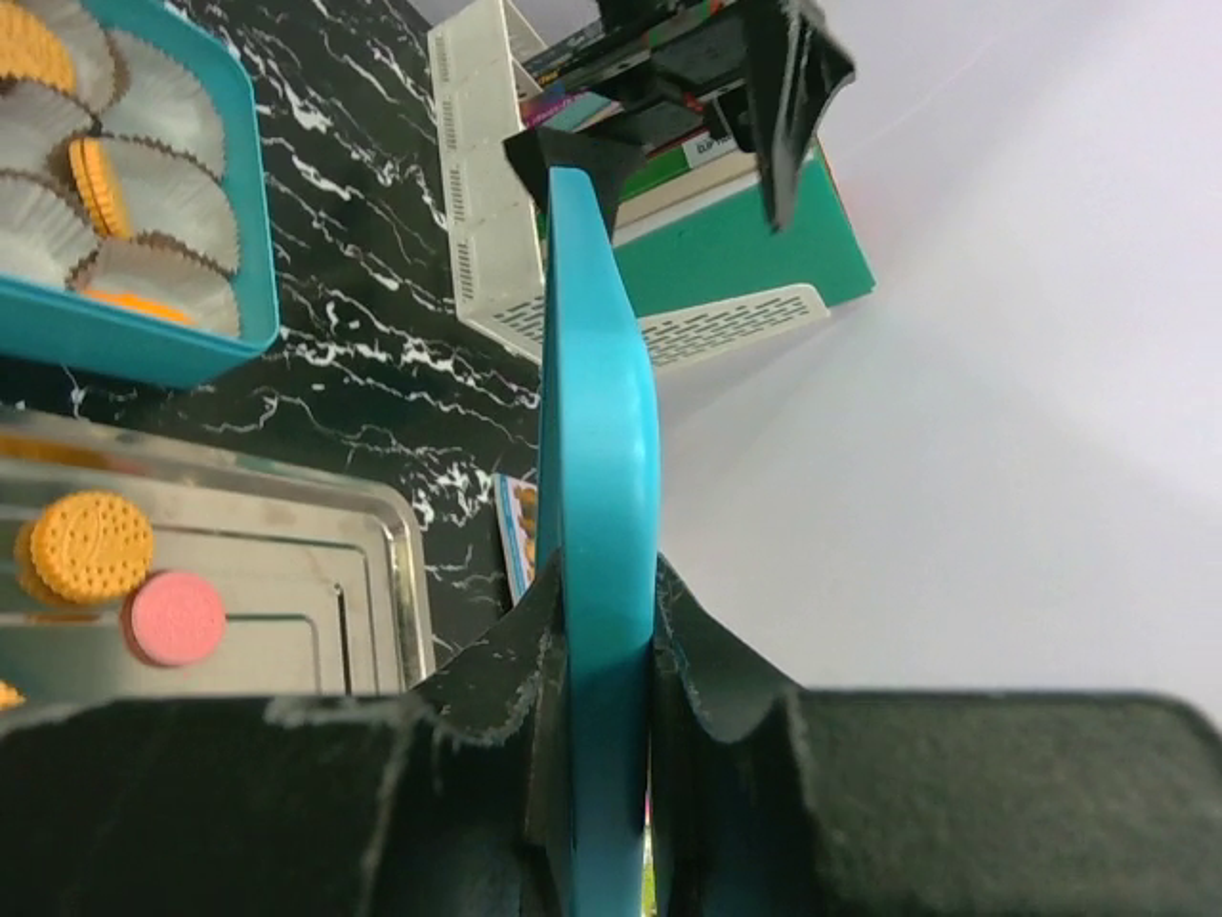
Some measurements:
Tell me if the pink cookie located at (176,612) would slide into a 10 centimeters opening without touching the sides. -> yes
whats closer to the camera the tray located at (312,554) or the pink cookie located at (176,612) -> pink cookie
